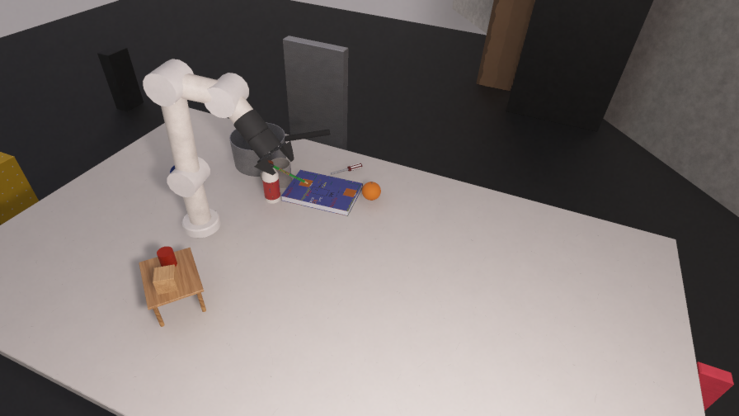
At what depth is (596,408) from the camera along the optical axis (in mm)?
1029

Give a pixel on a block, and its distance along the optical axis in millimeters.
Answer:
[166, 279], 1076 millimeters

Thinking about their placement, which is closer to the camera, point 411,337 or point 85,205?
point 411,337

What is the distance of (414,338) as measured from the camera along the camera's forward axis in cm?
114.8

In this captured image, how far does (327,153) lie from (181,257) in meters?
0.759

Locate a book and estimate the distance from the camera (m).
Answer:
(322, 192), 1.557 m

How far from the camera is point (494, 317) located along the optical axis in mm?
1211

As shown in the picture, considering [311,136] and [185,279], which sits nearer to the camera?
[185,279]

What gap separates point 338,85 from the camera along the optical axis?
112.08 inches

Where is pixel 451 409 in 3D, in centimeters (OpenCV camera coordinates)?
(18.6, 45.6, 101.0)

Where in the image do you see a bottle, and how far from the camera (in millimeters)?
[271,186], 1488 millimeters

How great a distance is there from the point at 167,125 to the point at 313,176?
0.575 m

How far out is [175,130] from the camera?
116.6cm

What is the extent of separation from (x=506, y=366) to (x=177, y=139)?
3.360 ft

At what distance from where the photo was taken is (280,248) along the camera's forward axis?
1371 mm

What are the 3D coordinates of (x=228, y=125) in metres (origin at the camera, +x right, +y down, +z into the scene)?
(-0.607, -0.356, 1.918)

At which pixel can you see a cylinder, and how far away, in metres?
[167, 256], 1.133 metres

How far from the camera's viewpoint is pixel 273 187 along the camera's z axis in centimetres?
149.3

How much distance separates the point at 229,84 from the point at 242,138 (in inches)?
23.52

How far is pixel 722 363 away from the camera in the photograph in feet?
6.778

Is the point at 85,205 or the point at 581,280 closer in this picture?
the point at 581,280
